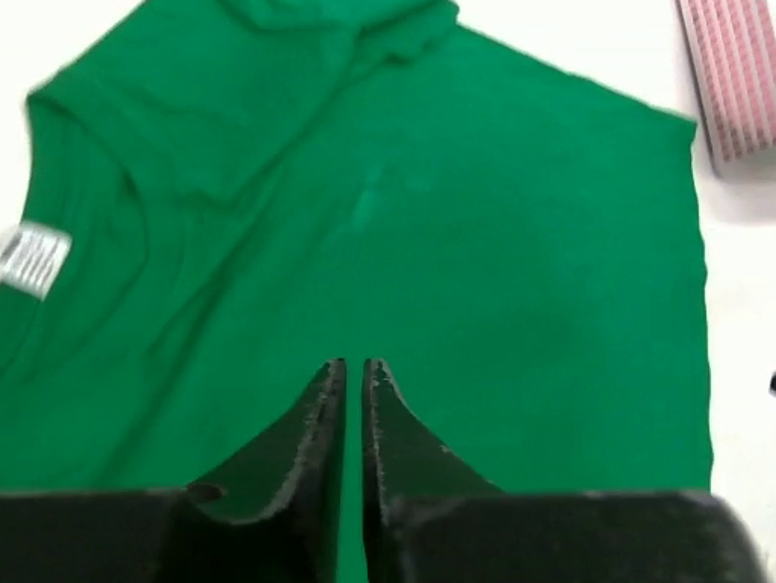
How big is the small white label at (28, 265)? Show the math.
True span ≈ 3.4 cm
Edges: (17, 289), (47, 228)
Span in pixels = √((47 - 17)² + (289 - 228)²) = 68 px
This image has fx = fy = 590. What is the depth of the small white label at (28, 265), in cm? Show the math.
Depth = focal length · true span / span in pixels = 590 · 3.4 / 68 = 29.5 cm
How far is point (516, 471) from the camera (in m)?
0.42
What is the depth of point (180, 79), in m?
0.35
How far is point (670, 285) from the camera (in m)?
0.54
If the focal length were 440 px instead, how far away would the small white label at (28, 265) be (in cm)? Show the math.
Depth = focal length · true span / span in pixels = 440 · 3.4 / 68 = 22.0 cm
